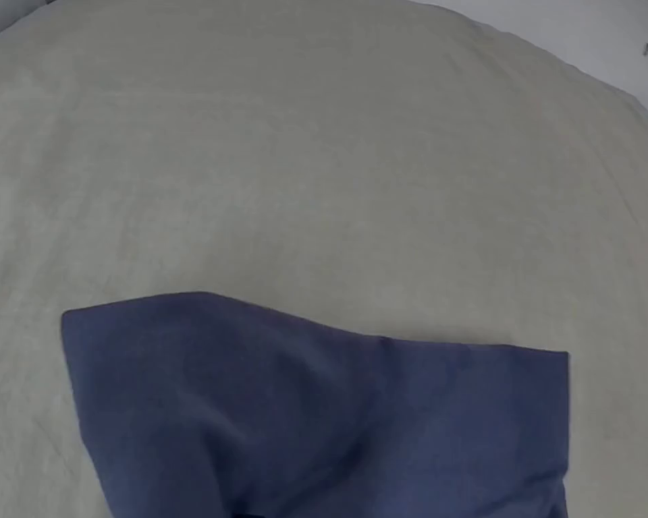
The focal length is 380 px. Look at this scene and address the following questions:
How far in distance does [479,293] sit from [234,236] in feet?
0.51

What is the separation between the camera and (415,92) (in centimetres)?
38.7

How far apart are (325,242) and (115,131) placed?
7.58 inches

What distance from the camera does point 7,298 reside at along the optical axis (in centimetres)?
16.8

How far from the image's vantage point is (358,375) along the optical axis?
17.1cm

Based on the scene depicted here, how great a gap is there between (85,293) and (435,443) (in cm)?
20.2

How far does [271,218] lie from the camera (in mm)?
238

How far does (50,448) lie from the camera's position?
128 millimetres

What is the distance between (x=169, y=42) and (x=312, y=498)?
1.546 ft

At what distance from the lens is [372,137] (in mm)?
313

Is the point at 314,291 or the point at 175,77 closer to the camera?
the point at 314,291

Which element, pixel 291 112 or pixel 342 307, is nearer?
pixel 342 307

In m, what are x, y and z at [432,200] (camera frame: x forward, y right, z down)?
(0.280, 0.080, -0.044)

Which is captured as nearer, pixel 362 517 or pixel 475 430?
pixel 362 517

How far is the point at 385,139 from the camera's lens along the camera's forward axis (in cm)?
31.5

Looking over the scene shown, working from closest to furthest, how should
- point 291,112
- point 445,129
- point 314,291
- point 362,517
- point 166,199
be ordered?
point 362,517, point 314,291, point 166,199, point 291,112, point 445,129

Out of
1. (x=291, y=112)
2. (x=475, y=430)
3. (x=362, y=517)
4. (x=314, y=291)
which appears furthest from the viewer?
(x=291, y=112)

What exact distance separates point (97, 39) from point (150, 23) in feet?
0.24

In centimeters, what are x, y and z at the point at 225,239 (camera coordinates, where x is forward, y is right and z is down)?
(22.2, -5.7, -1.3)

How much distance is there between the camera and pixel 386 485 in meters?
0.16

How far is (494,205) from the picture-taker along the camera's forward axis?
0.30 meters

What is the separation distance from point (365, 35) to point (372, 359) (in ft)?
1.53

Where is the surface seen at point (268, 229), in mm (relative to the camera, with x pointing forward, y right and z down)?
(232, -33, -18)
